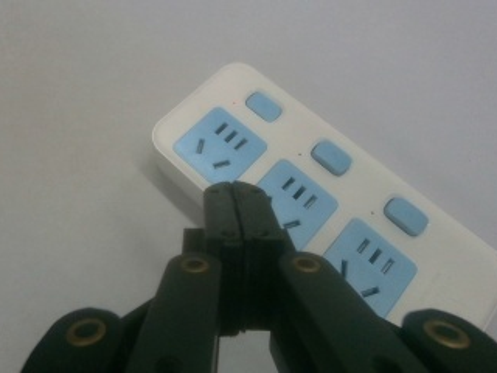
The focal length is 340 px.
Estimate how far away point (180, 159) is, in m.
0.159
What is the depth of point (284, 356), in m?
0.070
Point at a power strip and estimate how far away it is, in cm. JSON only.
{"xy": [239, 134], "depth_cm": 16.5}
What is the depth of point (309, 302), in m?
0.061
